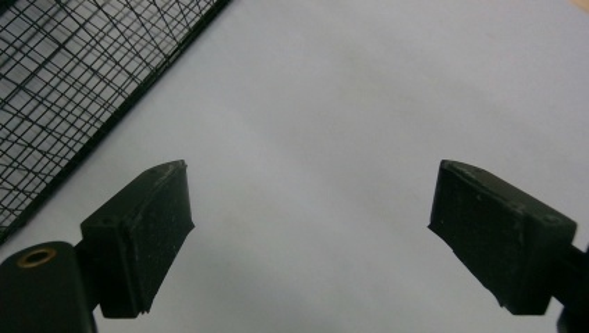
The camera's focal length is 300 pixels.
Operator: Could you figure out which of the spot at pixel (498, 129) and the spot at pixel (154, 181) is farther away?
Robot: The spot at pixel (498, 129)
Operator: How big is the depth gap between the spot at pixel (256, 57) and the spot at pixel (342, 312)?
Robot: Around 3.2 centimetres
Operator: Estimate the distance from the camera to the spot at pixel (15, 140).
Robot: Around 19.9 centimetres
